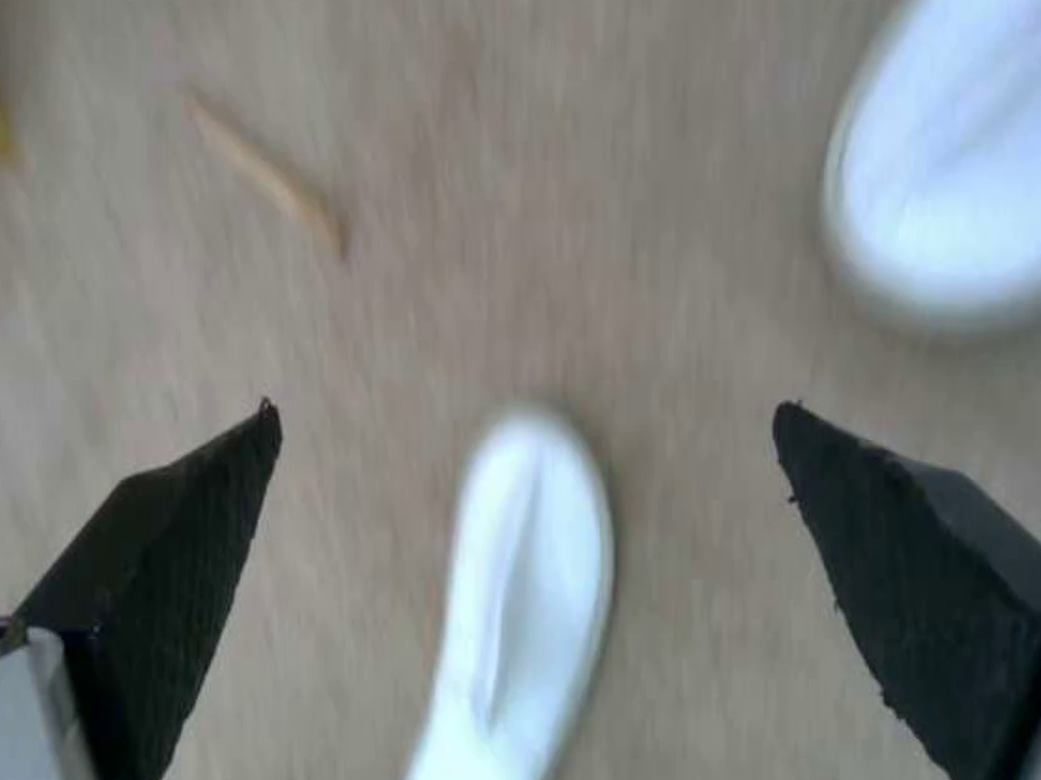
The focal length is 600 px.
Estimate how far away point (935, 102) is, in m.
0.231
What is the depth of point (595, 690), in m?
0.348
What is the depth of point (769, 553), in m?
0.294
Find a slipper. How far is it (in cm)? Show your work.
Position in the image: (531, 562)
Edges: (446, 610), (600, 641)
Size in the image = sqrt((600 - 446)**2 + (641 - 610)**2) = 157 px
Real size ~ 9.4 cm
Distance = focal length * real size / size in the image = 600 * 9.4 / 157 = 35.9 cm
